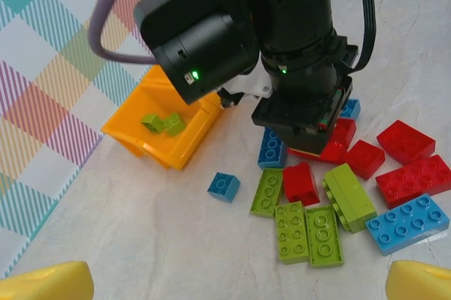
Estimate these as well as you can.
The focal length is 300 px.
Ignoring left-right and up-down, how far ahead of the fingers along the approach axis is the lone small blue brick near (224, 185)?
approximately 0.275 m
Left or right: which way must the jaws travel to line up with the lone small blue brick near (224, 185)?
left
